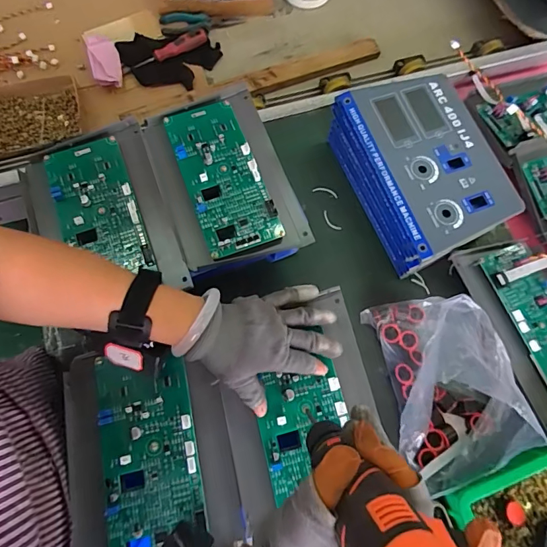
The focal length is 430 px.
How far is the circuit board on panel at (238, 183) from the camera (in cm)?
51.2
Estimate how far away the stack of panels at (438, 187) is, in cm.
55.8
